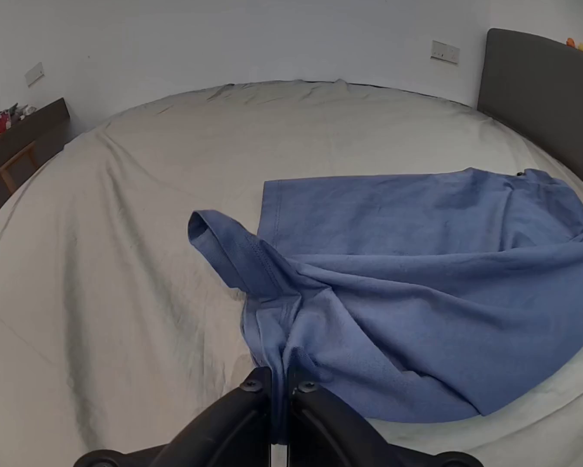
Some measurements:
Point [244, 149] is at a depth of 39 cm.
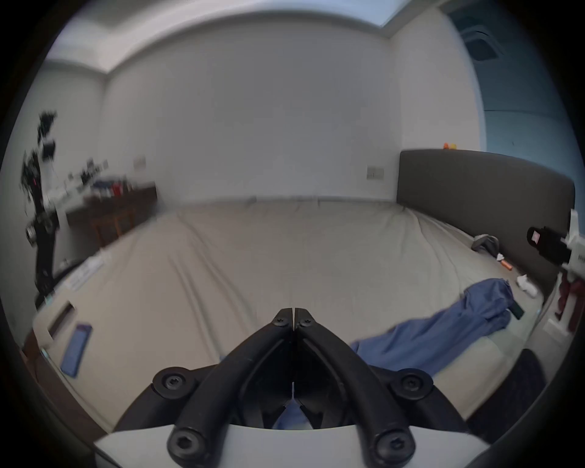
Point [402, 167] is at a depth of 127 cm.
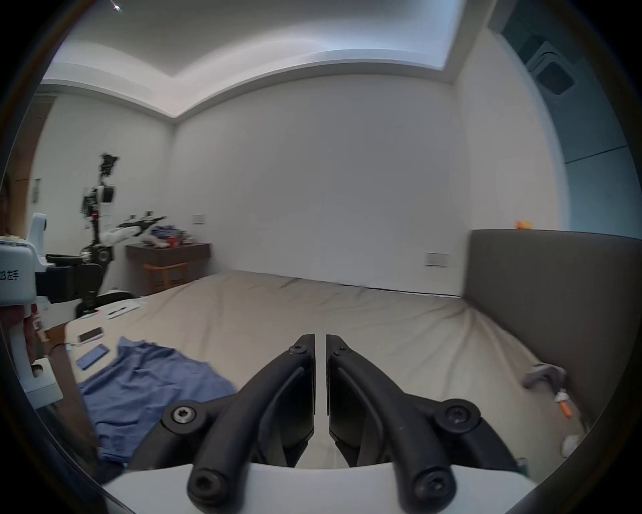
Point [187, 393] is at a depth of 32 cm.
